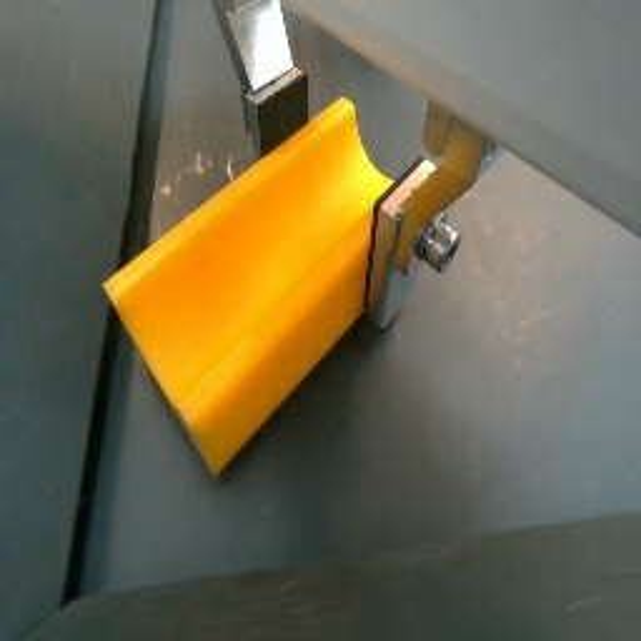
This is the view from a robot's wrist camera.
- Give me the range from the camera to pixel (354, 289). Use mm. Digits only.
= 127
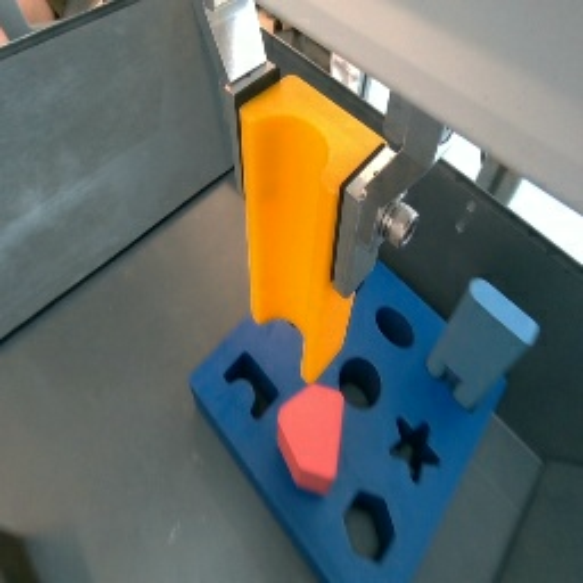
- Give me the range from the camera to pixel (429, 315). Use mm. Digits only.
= 391
